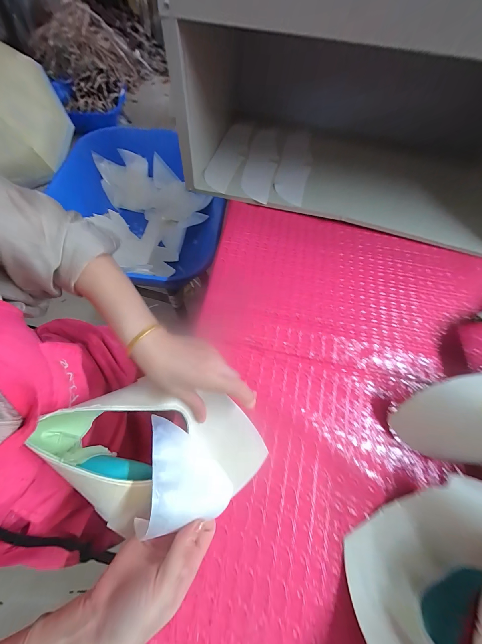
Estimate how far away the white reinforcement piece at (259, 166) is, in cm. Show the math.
Edge pixels: (272, 128), (252, 200)
True size ≈ 15.4 cm
Apparent size = √((272 - 252)² + (200 - 128)²) = 75 px
Focal length ≈ 230 px
Distance = focal length × true size / apparent size = 230 × 15.4 / 75 = 47.2 cm
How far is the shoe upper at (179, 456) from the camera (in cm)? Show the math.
Edge pixels: (95, 398), (217, 518)
True size ≈ 18.8 cm
Apparent size = √((217 - 95)² + (518 - 398)²) = 171 px
Distance = focal length × true size / apparent size = 230 × 18.8 / 171 = 25.3 cm
